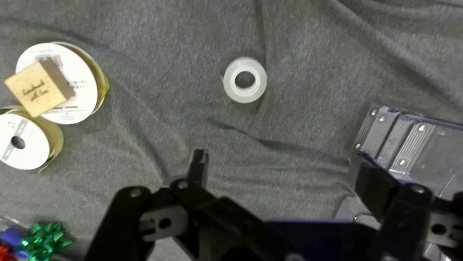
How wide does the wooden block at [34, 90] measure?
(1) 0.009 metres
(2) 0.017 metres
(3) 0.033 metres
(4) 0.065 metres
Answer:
4
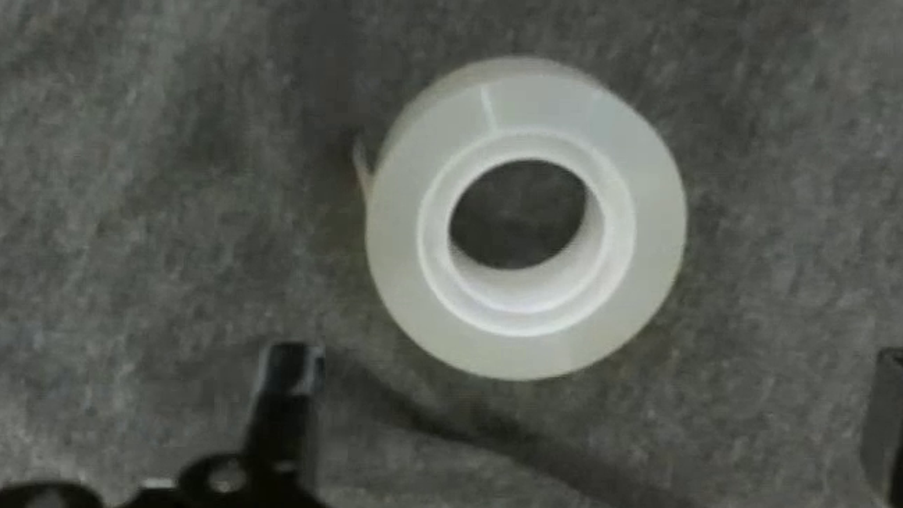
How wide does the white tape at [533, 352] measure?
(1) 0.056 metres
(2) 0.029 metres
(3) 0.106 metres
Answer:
1
